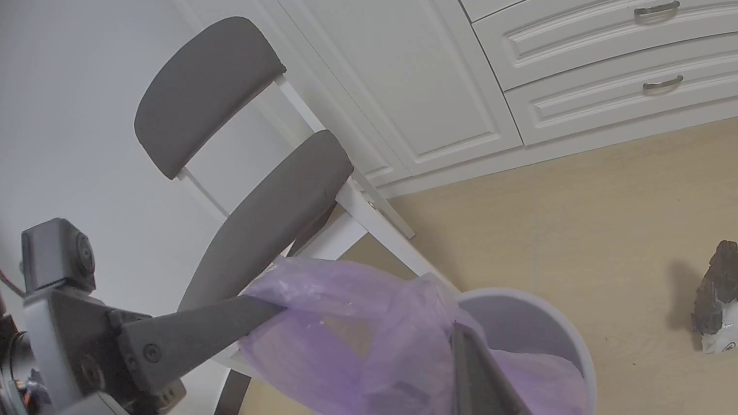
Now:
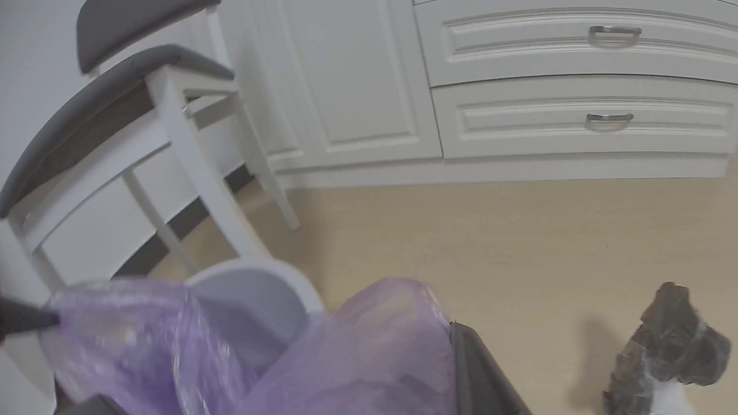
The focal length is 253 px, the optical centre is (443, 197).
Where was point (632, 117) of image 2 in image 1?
[682, 78]
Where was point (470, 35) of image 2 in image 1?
[530, 40]
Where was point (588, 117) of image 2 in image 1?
[644, 86]
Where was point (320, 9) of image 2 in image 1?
[378, 45]
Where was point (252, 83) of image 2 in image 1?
[331, 124]
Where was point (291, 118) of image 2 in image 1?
[374, 143]
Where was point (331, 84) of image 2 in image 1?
[408, 108]
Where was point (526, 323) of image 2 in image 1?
[629, 273]
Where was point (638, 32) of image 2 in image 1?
[677, 5]
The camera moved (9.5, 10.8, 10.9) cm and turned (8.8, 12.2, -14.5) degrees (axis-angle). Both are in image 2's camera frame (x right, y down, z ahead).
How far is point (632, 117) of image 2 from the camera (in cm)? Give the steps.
In image 1: (682, 78)
Lens distortion: too large to triangulate
Depth by eye ≈ 46.6 cm
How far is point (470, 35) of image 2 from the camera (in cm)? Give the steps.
In image 1: (530, 40)
Lens distortion: too large to triangulate
Depth by eye ≈ 46.3 cm
